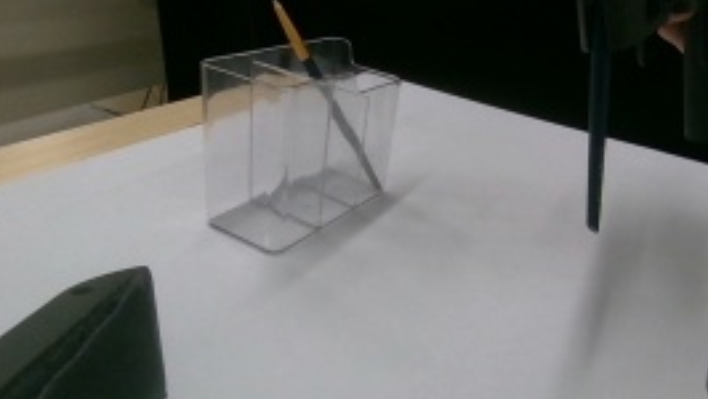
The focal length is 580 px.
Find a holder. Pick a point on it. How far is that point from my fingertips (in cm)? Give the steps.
Where the fingertips would meet: pixel (427, 288), depth ≈ 11.4 cm
Holder: pixel (299, 152), depth ≈ 32.0 cm
Ahead = object depth - fingertip depth = 32.0 - 11.4 = 20.6 cm
Right of the fingertips ≈ -5.3 cm
Down from the fingertips ≈ -6.1 cm
Distance = √(ahead² + right² + down²) = √(20.6² + (-5.3)² + (-6.1)²) = 22.1 cm
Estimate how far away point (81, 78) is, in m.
1.576
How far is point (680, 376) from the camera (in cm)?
29.2
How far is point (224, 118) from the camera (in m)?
0.315
